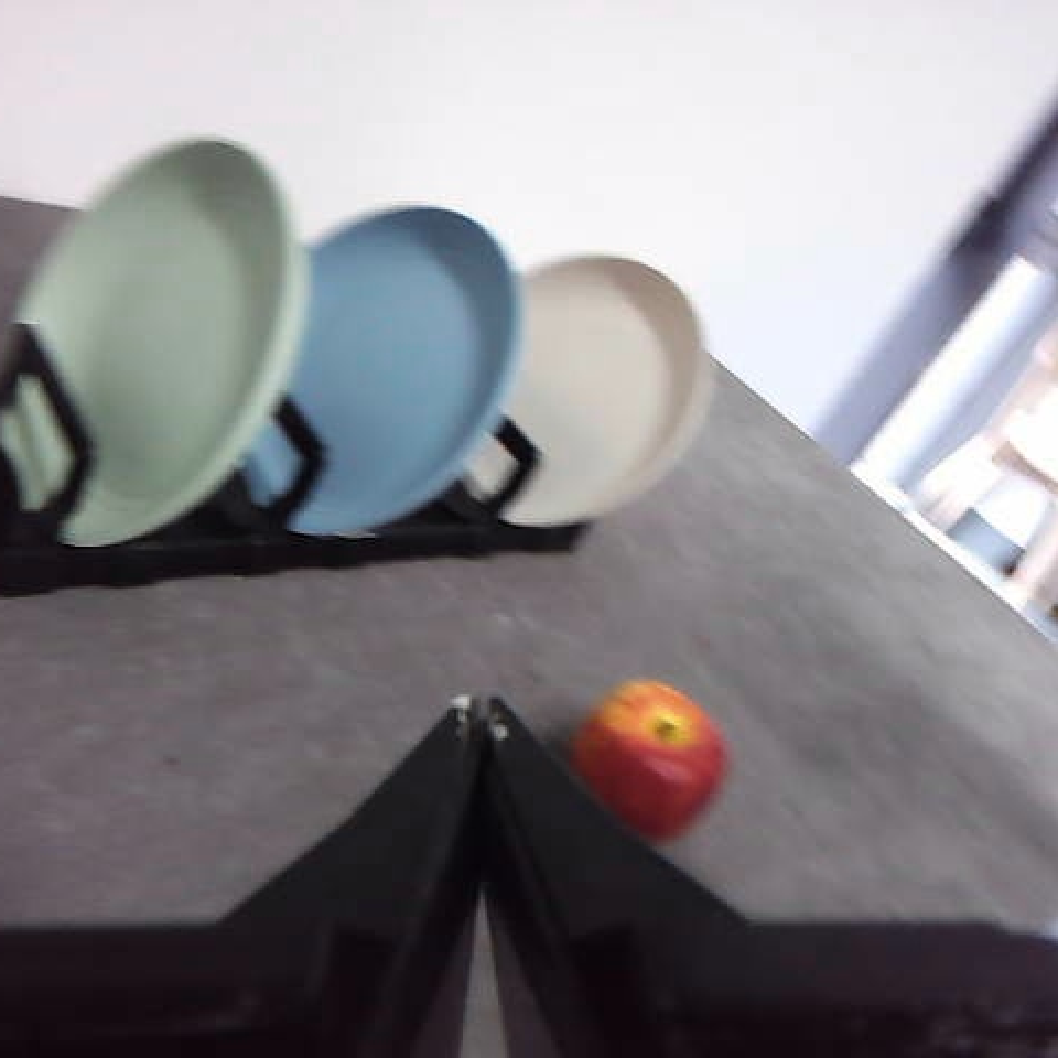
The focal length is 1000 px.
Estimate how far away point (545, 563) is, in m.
0.663
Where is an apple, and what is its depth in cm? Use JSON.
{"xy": [651, 757], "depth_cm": 45.9}
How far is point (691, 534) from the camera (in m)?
0.787
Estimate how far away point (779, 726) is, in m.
0.627
